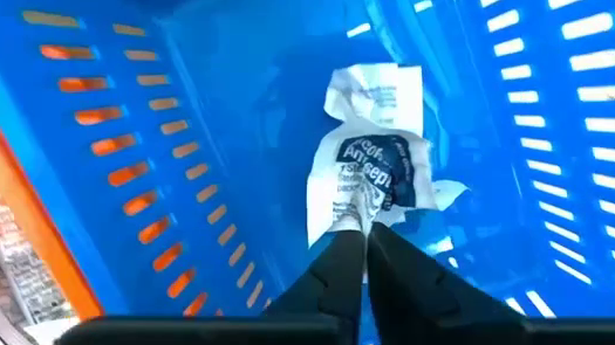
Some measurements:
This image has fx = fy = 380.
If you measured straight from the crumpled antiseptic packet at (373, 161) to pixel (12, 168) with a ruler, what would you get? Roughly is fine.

Straight line: 3 inches.

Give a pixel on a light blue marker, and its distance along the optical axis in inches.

I'd need a view that shows the light blue marker, and this one doesn't.

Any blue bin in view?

yep

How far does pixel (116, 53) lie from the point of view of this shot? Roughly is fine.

It's about 4 inches away.

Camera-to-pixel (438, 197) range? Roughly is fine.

Depth: 5 inches.

